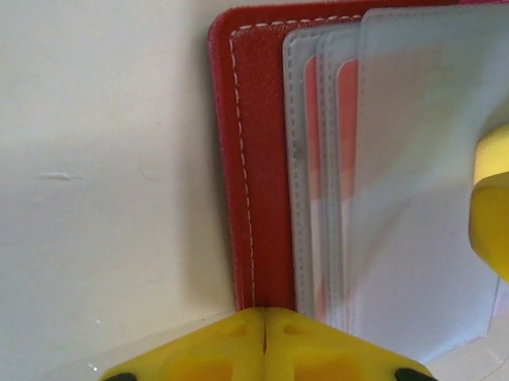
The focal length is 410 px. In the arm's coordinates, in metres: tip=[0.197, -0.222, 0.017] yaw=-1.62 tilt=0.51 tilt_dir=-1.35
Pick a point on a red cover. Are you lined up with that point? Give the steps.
Red cover: pixel (248, 35)
Where the gripper would land: (259, 321)
Offset right in the image ≈ -0.004 m
Offset up in the image ≈ 0.063 m
Image right, in the arm's axes = (cos(yaw), sin(yaw)) = (cos(-1.62), sin(-1.62)) = (-0.049, -0.999)
Image up, in the arm's axes = (-sin(yaw), cos(yaw)) = (0.999, -0.049)
Move = offset right × image right + offset up × image up = -0.004 × (-0.049, -0.999) + 0.063 × (0.999, -0.049) = (0.063, 0.001) m
Goal = tip + move = (0.197, -0.222) + (0.063, 0.001) = (0.260, -0.221) m
Distance to move = √(0.063² + 0.001²) = 0.063 m
Lined up (within 0.02 m)? 0.063 ≥ 0.02, so no
